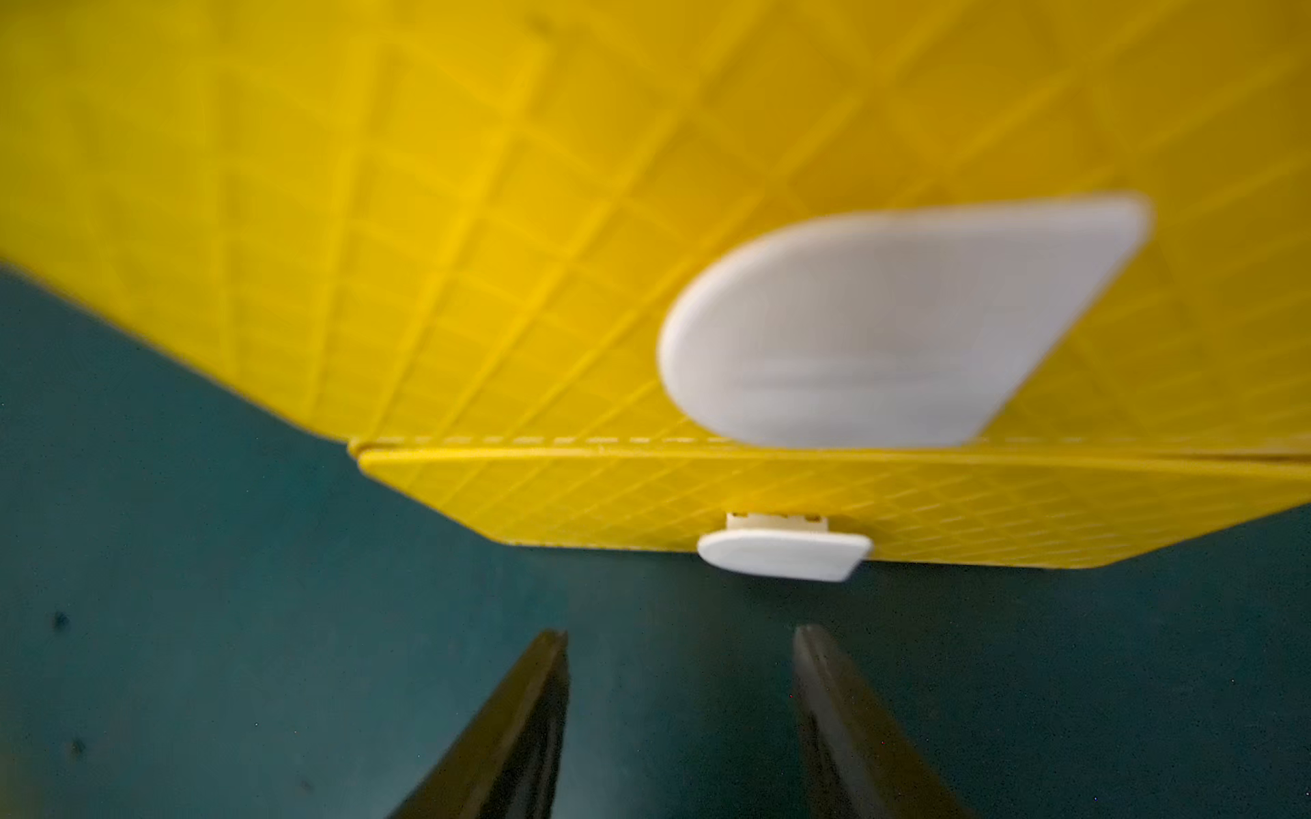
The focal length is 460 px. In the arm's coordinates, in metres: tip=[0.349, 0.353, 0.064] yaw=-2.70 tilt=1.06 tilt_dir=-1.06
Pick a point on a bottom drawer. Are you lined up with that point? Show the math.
Bottom drawer: pixel (603, 497)
Spot straight below the gripper: (689, 682)
Offset right in the picture: about -0.013 m
Offset up in the picture: about 0.028 m
Picture right, in the arm's axes = (cos(yaw), sin(yaw)) = (cos(-2.70), sin(-2.70)) = (-0.904, -0.427)
Picture up, in the arm's axes = (-sin(yaw), cos(yaw)) = (0.427, -0.904)
Move = offset right * picture right + offset up * picture up = -0.013 * (-0.904, -0.427) + 0.028 * (0.427, -0.904) = (0.024, -0.020) m
Target = tip + move = (0.349, 0.353) + (0.024, -0.020) = (0.373, 0.333) m
Distance to move = sqrt(0.024^2 + (-0.020)^2) = 0.031 m
Lined up (within 0.02 m)? 0.031 >= 0.02, so no
